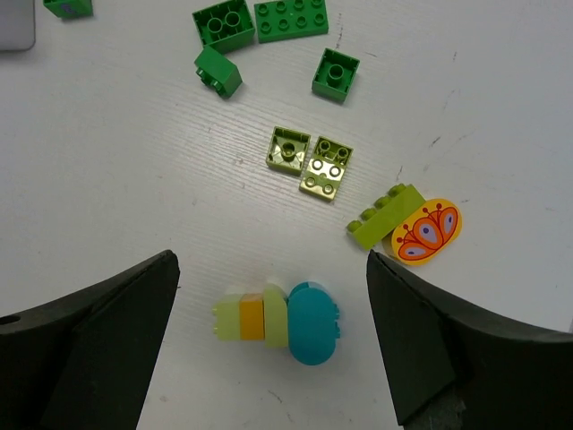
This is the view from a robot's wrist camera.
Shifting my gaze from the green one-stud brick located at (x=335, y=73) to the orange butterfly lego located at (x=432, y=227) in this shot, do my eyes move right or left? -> right
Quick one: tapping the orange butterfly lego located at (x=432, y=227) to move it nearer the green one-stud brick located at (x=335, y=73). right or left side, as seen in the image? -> right
